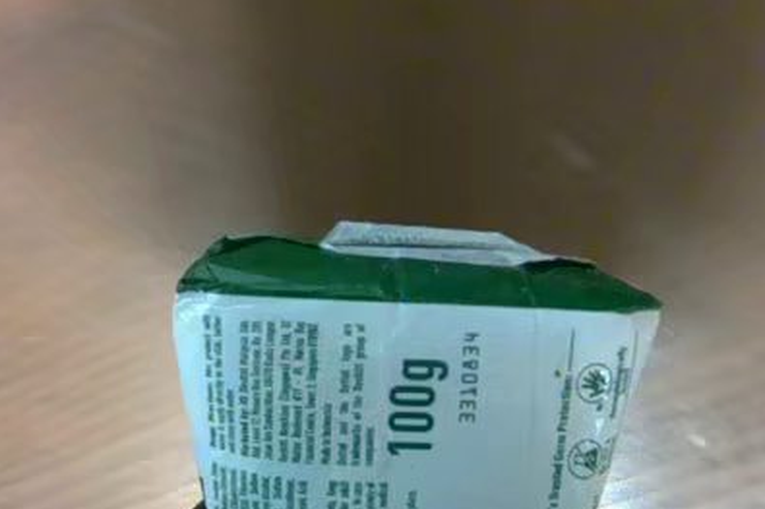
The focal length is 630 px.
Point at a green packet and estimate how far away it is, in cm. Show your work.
Pixel: (415, 355)
Opposite edges: (194, 442), (612, 442)
Span in pixels = 612 - 194 = 418 px
Physical span ≈ 4.7 cm
Depth = focal length * physical span / span in pixels = 630 * 4.7 / 418 = 7.1 cm
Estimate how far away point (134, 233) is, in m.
0.128
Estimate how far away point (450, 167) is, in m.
0.118
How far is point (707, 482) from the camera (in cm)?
13.3
